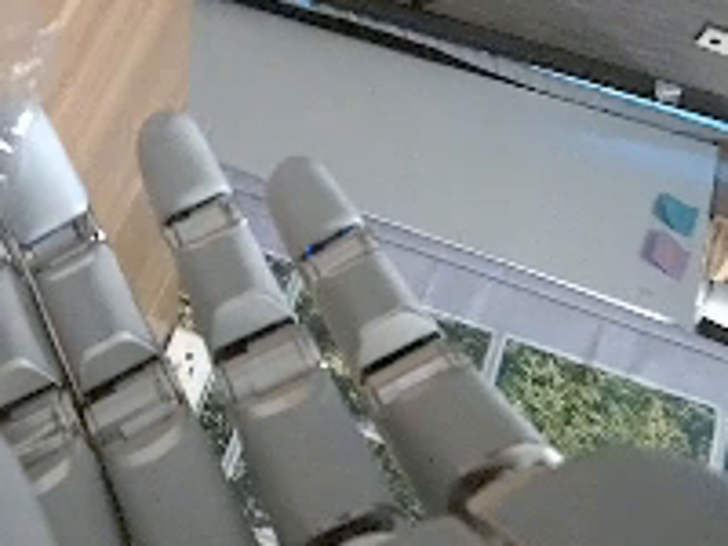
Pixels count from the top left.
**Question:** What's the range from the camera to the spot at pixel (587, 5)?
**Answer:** 1.86 m.

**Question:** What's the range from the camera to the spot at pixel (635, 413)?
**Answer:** 0.84 m.

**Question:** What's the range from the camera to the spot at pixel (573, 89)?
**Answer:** 2.00 m.

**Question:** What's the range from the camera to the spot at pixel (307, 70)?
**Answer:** 1.95 m.

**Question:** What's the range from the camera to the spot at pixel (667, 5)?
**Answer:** 1.83 m.

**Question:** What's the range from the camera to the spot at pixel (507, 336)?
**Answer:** 0.86 m.

